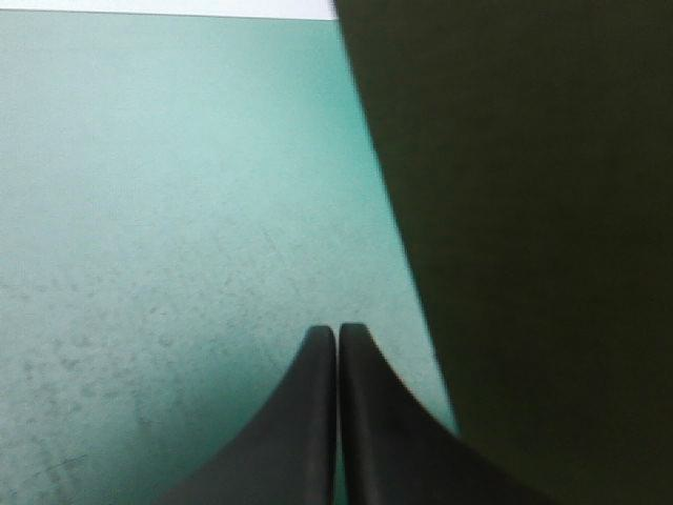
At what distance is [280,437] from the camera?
7.4 cm

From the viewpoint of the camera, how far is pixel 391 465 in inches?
2.58

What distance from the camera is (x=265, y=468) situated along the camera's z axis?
0.065 meters

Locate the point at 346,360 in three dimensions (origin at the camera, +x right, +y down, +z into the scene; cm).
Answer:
(0.3, 2.5, 9.8)

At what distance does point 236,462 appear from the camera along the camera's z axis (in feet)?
0.220

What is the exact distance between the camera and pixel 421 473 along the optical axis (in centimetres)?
6.3

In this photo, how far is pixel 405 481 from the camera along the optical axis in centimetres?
6.2

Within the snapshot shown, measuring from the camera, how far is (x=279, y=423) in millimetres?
77

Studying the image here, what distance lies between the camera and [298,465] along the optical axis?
6.6 centimetres

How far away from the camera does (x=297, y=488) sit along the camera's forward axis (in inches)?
2.38
